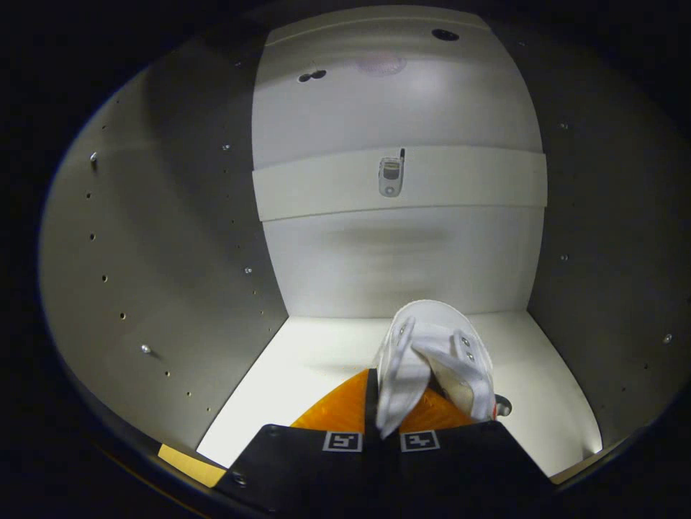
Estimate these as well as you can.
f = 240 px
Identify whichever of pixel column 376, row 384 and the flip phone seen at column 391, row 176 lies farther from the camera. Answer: the flip phone seen at column 391, row 176
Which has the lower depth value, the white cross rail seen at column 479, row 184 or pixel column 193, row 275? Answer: pixel column 193, row 275
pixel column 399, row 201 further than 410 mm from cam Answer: no
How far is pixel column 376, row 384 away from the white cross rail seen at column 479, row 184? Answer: 231 mm
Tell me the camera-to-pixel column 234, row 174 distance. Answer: 231 mm
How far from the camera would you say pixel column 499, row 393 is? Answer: 148 mm
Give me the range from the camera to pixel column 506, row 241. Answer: 224 mm
